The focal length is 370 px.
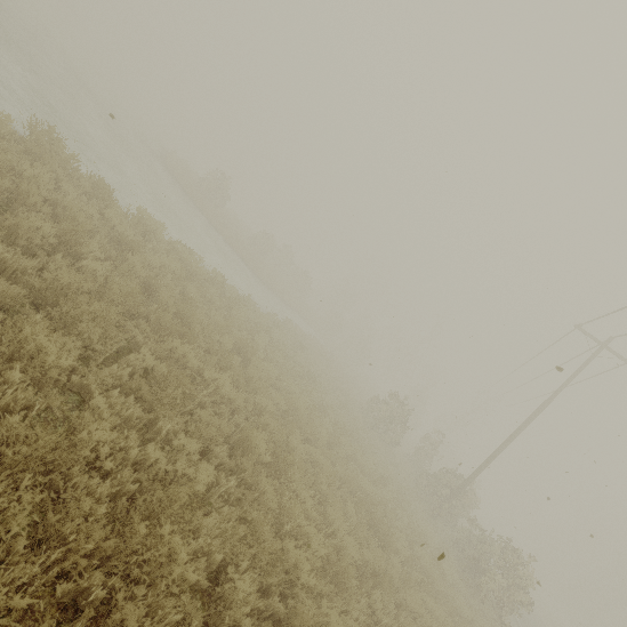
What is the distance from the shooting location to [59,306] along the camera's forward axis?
5017 mm

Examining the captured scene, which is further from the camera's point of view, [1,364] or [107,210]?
[107,210]

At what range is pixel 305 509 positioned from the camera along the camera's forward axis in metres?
6.57

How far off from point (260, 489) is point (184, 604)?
2.14 metres

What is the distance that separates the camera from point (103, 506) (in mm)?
3347

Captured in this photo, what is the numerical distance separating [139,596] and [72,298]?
13.1 feet

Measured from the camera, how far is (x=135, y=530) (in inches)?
125

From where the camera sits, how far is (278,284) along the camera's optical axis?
29.8 meters

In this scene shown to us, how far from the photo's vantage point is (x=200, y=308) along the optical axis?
32.5 ft

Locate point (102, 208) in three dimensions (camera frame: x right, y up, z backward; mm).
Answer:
(-4907, 2411, -8500)

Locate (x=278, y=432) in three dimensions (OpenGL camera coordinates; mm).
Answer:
(-791, -2627, -7878)

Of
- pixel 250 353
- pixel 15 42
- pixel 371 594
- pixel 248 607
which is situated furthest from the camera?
pixel 15 42

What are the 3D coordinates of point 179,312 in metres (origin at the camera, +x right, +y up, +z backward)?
(-2.94, 0.01, -7.95)

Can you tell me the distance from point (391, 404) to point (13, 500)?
20.1 metres

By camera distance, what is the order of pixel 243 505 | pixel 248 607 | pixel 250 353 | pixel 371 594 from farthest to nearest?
1. pixel 250 353
2. pixel 371 594
3. pixel 243 505
4. pixel 248 607

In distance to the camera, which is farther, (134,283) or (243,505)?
(134,283)

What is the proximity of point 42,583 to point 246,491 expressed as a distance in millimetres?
3187

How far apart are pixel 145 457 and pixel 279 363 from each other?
9.00 meters

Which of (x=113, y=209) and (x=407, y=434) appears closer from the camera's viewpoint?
(x=113, y=209)
